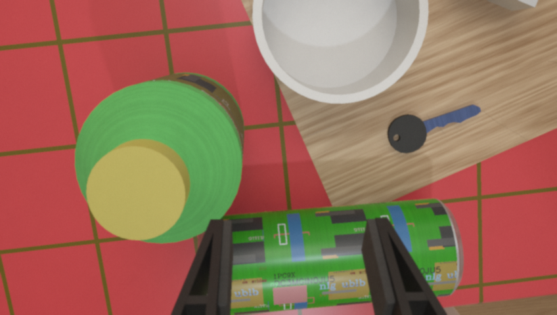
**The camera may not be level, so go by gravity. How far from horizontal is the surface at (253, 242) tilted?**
approx. 44 deg

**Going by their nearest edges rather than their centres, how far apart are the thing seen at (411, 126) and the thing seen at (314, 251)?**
approx. 2.7 centimetres

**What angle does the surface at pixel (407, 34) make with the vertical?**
approx. 2 deg

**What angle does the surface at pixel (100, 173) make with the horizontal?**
approx. 0 deg

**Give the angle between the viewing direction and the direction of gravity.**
approx. 12 deg

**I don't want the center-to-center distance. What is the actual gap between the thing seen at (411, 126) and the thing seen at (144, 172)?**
approx. 8.2 centimetres

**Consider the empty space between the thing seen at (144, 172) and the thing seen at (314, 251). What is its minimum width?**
approx. 1.4 centimetres

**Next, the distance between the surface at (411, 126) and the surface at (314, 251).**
approx. 9.3 centimetres

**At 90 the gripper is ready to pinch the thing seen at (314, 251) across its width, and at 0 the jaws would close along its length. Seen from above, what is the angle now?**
approx. 4 deg

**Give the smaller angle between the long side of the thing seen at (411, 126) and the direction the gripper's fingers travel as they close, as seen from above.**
approx. 10 deg

